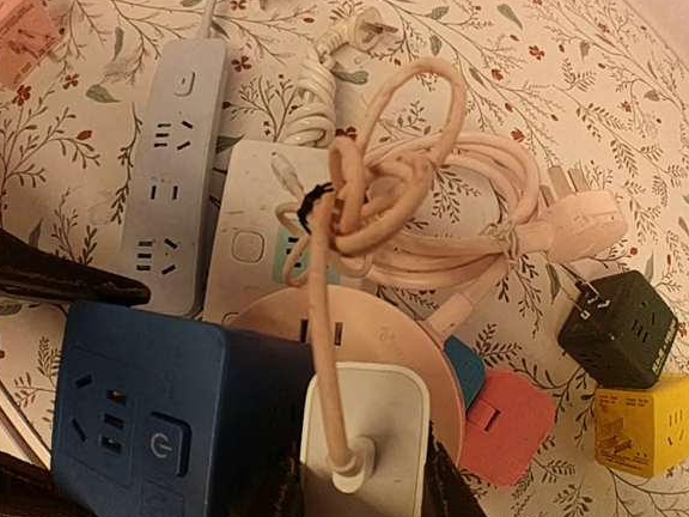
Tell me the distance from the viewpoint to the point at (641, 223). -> Approx. 28.0 cm.
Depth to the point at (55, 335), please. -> Approx. 20.3 cm.
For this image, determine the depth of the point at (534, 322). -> Approx. 24.7 cm.
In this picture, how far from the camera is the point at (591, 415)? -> Approx. 24.0 cm.
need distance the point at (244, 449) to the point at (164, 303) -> Approx. 12.9 cm.
